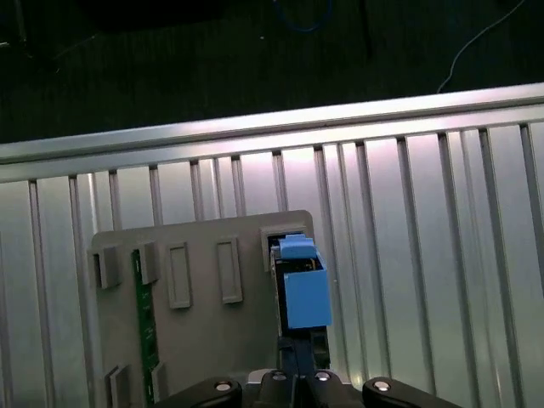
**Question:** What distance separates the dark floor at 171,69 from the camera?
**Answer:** 1.131 metres

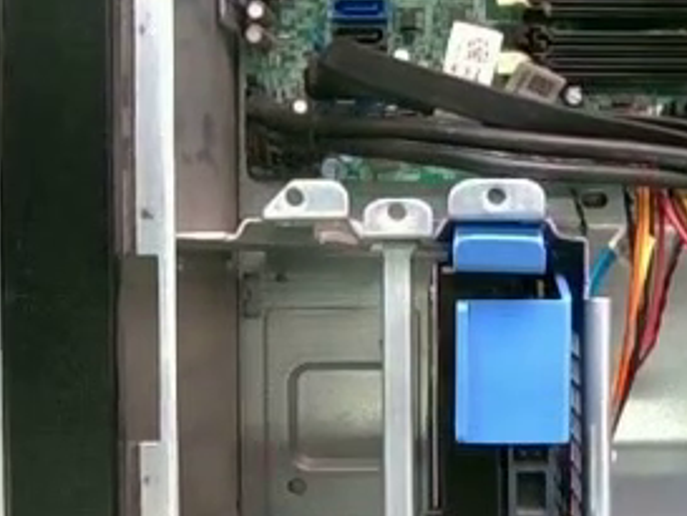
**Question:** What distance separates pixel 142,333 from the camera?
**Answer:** 0.175 metres

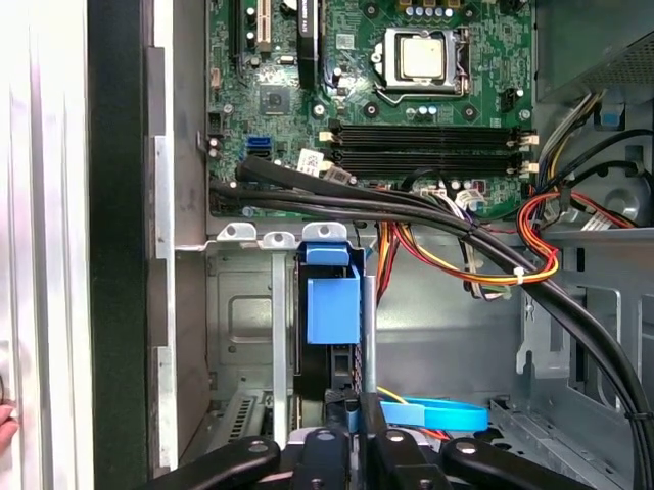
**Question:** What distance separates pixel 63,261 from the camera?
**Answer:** 0.306 metres

